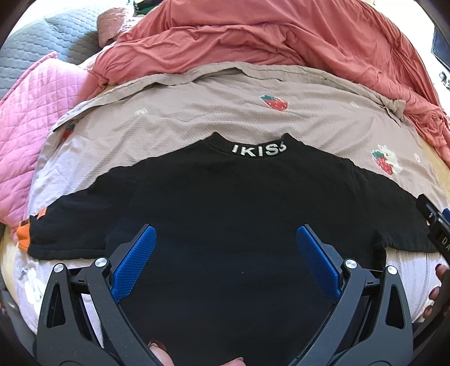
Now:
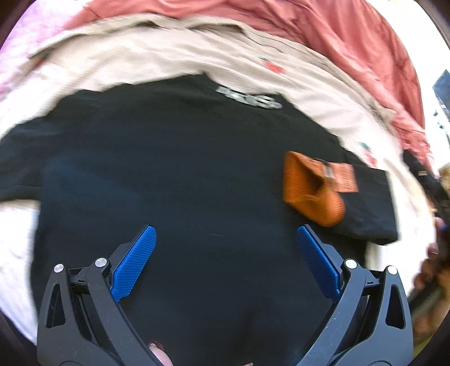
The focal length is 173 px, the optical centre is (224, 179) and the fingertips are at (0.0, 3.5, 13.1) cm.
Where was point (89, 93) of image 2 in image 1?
[123, 170]
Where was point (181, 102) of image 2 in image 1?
[203, 168]
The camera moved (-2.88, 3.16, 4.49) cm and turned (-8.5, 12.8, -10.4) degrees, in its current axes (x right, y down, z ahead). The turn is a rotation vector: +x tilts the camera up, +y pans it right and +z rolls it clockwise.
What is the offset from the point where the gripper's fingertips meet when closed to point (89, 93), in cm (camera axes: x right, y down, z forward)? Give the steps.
Same point in image 1: (123, 170)
Lens distortion: too large to triangulate
Depth by eye ≈ 16.1 cm
Right of the camera ≈ -18.6 cm
Down from the camera ≈ -11.8 cm
Offset = (right, down, depth) - fingertips = (-18.6, -11.8, 16.1) - (0.0, 3.5, 13.1) = (-18.6, -15.3, 3.0) cm
If I closed now, would that point be between the fingertips? no
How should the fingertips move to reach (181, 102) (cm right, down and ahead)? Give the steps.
Same point in image 1: (203, 168)
Lens distortion: too large to triangulate
Depth by eye ≈ 19.2 cm
Right of the camera ≈ -5.2 cm
Down from the camera ≈ -9.5 cm
Offset = (right, down, depth) - fingertips = (-5.2, -9.5, 19.2) - (0.0, 3.5, 13.1) = (-5.2, -13.0, 6.1) cm
If I closed now, would that point be between the fingertips? no
